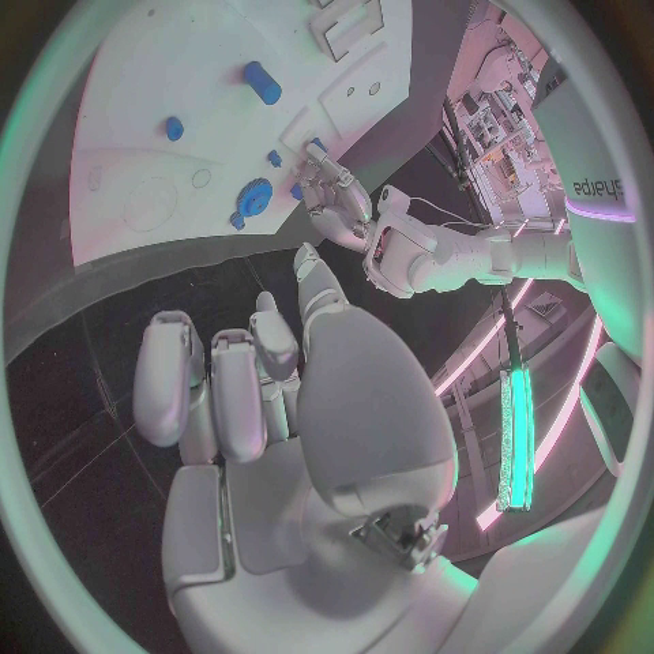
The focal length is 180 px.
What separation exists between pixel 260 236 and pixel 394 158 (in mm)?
466

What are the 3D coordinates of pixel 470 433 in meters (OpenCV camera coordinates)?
(1.940, 1.114, 1.745)

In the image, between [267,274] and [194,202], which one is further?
[267,274]

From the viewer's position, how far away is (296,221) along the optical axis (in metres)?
0.463

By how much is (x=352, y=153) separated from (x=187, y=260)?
0.367 meters

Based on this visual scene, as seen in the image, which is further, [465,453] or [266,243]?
[465,453]

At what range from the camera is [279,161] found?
0.690ft

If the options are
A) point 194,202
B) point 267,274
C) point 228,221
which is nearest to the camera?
point 194,202

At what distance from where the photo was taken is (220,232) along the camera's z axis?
0.885 ft

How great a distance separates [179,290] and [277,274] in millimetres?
563

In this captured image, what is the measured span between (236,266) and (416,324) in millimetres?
1126

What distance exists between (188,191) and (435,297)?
1321 mm

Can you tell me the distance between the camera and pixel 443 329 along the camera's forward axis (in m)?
1.136

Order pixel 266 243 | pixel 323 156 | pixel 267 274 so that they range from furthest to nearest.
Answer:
pixel 267 274 → pixel 266 243 → pixel 323 156

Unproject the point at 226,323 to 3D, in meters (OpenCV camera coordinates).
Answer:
(-0.434, -0.010, 0.790)

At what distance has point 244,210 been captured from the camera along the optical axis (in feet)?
0.815

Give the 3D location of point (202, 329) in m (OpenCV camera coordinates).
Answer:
(-0.503, 0.009, 0.689)

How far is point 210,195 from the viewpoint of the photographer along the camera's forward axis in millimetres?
192

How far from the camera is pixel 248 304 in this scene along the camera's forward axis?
911mm

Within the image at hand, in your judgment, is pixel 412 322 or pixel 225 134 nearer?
pixel 225 134

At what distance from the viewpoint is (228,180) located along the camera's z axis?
0.637 ft

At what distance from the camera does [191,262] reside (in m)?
0.272

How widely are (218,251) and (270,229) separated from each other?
13.5 centimetres
